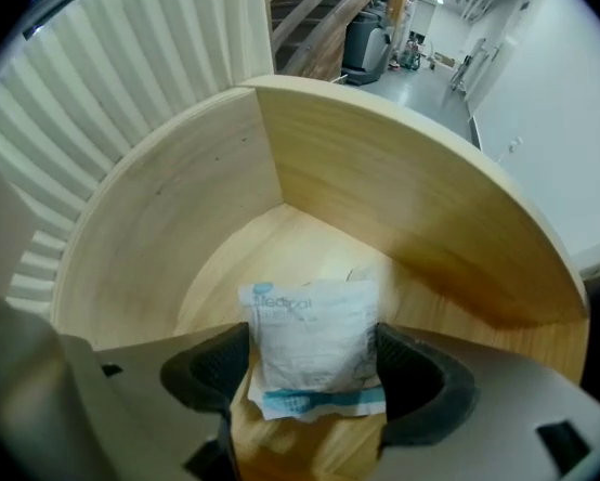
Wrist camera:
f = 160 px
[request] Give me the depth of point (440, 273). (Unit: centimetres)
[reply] 9.4
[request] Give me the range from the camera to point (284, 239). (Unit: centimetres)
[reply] 14.0
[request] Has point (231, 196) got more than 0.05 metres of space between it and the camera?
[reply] Yes.
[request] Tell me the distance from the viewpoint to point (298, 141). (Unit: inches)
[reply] 3.1
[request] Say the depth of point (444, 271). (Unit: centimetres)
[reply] 8.9
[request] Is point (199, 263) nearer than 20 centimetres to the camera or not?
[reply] Yes.
